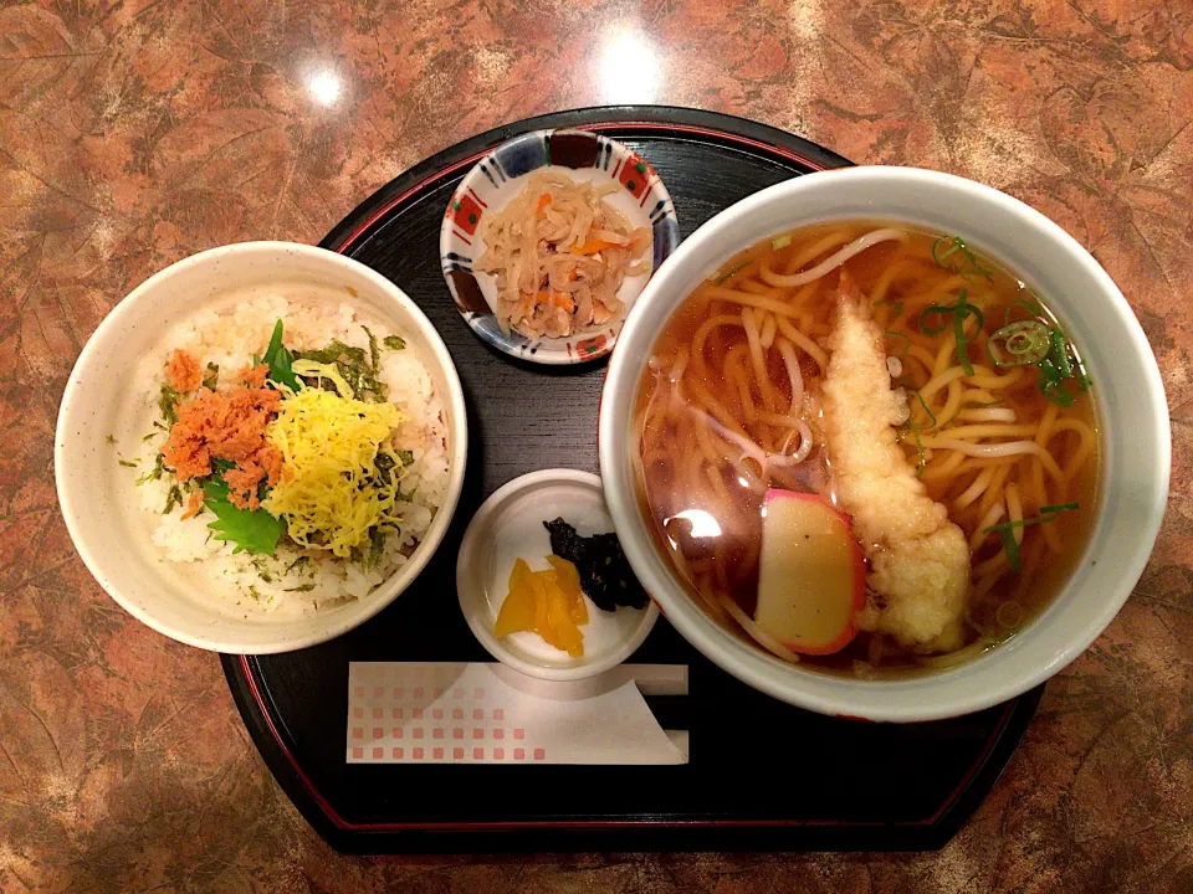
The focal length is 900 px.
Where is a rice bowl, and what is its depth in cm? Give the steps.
Position in the image: (230, 340)
Opposite edges: (133, 612), (375, 273)
Span in pixels = √((375 − 133)² + (612 − 273)²) = 417 px
True span ≈ 15.9 cm
Depth = focal length × true span / span in pixels = 900 × 15.9 / 417 = 34.3 cm
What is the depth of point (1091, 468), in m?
0.303
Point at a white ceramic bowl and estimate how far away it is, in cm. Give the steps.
Position in the image: (1081, 322)
Opposite edges: (723, 212), (1106, 625)
Span in pixels = √((1106 − 723)² + (625 − 212)²) = 563 px
True span ≈ 17.3 cm
Depth = focal length × true span / span in pixels = 900 × 17.3 / 563 = 27.7 cm
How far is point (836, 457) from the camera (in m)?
0.314
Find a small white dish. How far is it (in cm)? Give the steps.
Position in the image: (531, 544)
Opposite edges: (508, 482), (578, 678)
Span in pixels = √((578 − 508)² + (678 − 482)²) = 208 px
True span ≈ 8.3 cm
Depth = focal length × true span / span in pixels = 900 × 8.3 / 208 = 35.9 cm
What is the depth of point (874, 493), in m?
0.307
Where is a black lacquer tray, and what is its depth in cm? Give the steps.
Position in the image: (720, 714)
Opposite edges: (440, 155), (676, 844)
Span in pixels = √((676 − 440)² + (844 − 155)²) = 728 px
True span ≈ 28.7 cm
Depth = focal length × true span / span in pixels = 900 × 28.7 / 728 = 35.5 cm
